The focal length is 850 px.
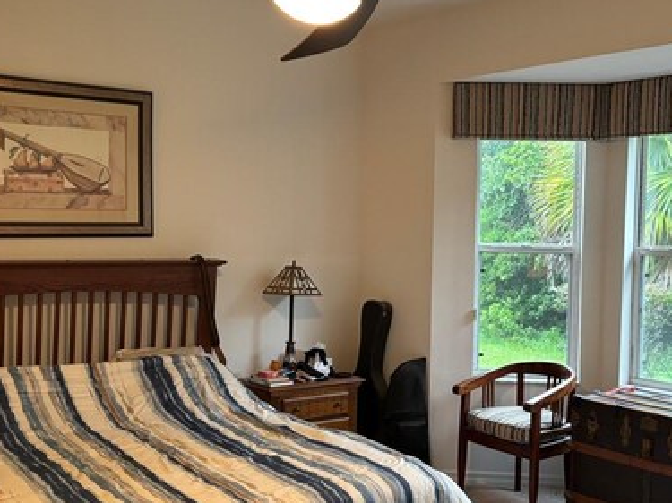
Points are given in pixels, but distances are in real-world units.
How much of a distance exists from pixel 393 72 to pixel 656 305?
6.67 ft

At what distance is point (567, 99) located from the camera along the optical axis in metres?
4.65

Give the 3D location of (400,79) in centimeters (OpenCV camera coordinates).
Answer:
(38, -101, 500)

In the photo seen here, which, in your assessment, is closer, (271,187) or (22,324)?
(22,324)

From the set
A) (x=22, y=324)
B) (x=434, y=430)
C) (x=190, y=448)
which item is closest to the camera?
(x=190, y=448)

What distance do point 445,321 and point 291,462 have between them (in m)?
1.89

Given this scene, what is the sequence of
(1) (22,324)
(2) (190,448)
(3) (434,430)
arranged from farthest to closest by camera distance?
(3) (434,430) > (1) (22,324) > (2) (190,448)

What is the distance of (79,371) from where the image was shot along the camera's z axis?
3892 millimetres

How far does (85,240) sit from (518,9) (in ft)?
8.12

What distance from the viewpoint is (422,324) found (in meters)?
4.84

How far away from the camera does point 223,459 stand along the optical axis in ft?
10.5

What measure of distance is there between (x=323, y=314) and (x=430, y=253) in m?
0.78

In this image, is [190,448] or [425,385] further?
[425,385]

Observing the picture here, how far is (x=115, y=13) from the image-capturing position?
4347 millimetres

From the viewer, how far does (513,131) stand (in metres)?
4.69

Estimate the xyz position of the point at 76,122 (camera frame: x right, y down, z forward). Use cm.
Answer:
(-124, -62, 424)

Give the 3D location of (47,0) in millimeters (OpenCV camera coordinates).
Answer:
(-1342, -1172, 4154)

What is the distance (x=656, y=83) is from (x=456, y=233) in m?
1.35

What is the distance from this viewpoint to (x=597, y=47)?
13.0ft

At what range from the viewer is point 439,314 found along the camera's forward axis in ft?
15.7

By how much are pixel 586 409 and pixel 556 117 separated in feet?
5.36

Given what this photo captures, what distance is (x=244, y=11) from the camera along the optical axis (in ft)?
15.6

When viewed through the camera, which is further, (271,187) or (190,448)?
(271,187)
